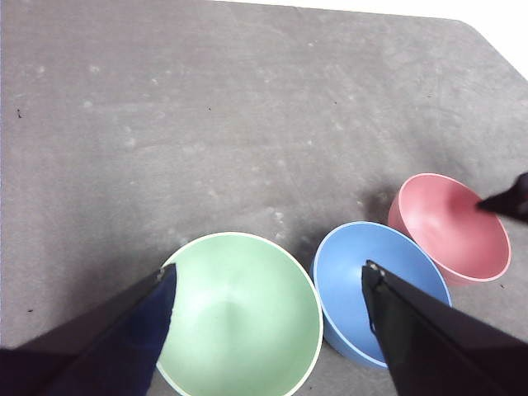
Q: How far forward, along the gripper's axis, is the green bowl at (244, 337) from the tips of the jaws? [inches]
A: About 7.0 inches.
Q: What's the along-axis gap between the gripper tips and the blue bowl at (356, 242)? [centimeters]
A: About 26.7 centimeters.
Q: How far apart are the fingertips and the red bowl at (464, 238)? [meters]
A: 0.442 meters.
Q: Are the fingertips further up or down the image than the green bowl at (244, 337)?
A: In the image, the fingertips appear further up.
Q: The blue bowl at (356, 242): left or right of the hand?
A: right
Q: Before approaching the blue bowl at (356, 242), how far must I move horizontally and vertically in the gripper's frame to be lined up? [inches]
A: Shift 3.9 inches to the right and 4.9 inches down.
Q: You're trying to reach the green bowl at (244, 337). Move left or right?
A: Left, I think.
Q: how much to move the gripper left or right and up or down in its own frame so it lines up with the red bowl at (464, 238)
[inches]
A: In the tool frame, pointing the fingers straight at the red bowl at (464, 238) calls for a shift of 10.0 inches to the right and 5.9 inches down.
